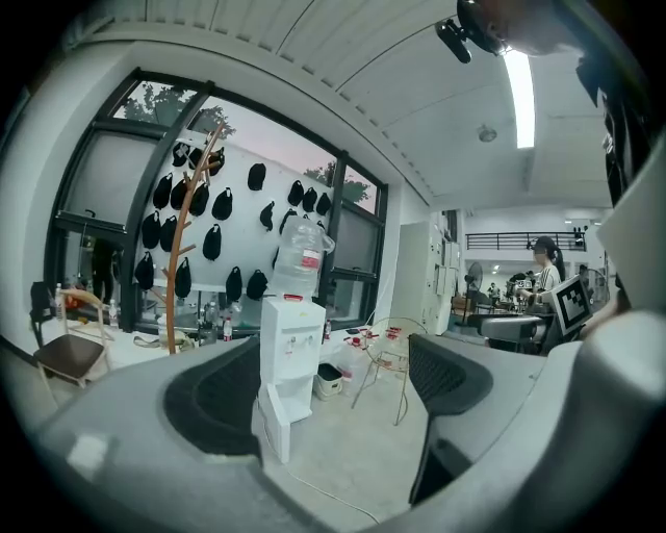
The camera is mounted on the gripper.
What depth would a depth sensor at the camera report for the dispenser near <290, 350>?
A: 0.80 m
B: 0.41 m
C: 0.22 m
A: 0.80 m
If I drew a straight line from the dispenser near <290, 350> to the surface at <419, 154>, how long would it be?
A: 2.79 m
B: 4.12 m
A: 2.79 m
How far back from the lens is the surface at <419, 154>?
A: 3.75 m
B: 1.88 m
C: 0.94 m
B: 1.88 m
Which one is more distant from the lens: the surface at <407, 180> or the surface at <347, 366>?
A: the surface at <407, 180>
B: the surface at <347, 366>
A: the surface at <407, 180>
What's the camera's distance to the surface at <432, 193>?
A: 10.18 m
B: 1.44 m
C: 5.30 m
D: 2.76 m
D: 2.76 m
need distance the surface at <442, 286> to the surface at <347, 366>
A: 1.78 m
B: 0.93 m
A: 1.78 m
